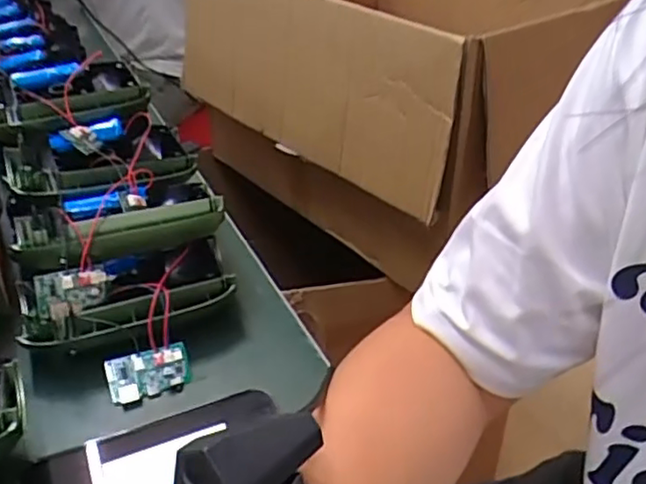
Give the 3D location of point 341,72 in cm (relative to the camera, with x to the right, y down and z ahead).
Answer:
(2.5, -22.7, 86.1)

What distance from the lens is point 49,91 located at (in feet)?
1.970

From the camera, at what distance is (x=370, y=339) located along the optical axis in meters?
0.405

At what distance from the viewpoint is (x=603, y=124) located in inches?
12.03

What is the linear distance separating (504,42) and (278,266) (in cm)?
58.9

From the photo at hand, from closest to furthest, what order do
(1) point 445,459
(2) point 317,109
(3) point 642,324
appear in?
(3) point 642,324
(1) point 445,459
(2) point 317,109

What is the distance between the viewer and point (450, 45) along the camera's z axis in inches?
22.96

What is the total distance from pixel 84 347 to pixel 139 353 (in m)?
0.043

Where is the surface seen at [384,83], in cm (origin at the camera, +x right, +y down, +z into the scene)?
(6.5, -17.0, 68.9)

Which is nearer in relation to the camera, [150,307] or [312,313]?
[150,307]

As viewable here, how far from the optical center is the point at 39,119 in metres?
0.578

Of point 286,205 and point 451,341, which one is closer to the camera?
point 451,341

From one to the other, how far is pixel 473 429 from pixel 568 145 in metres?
0.167

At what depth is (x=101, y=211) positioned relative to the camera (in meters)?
0.541

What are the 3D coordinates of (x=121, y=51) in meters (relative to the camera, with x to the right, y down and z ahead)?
(-0.422, -0.400, 1.339)

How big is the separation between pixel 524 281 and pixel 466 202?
322 mm

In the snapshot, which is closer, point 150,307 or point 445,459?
point 445,459

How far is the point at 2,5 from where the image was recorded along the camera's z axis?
118.1cm

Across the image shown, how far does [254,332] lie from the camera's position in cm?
49.9

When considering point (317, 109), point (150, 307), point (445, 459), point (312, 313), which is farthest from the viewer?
point (317, 109)

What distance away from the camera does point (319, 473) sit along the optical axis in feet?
0.987

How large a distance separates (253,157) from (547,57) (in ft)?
1.542

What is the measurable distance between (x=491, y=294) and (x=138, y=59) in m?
1.169
